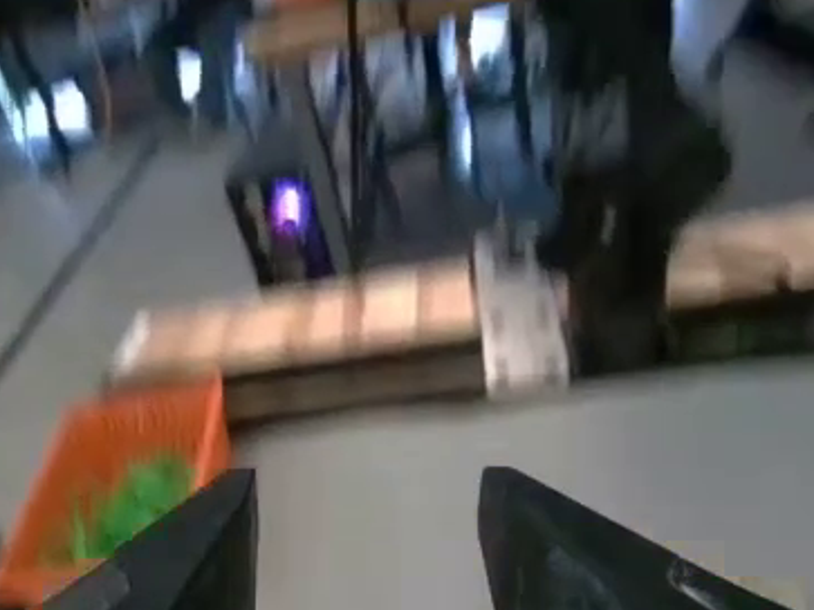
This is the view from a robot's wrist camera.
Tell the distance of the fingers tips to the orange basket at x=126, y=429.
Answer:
40.9 centimetres
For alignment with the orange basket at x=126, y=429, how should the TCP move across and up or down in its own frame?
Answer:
left 13.0 centimetres, then down 14.7 centimetres
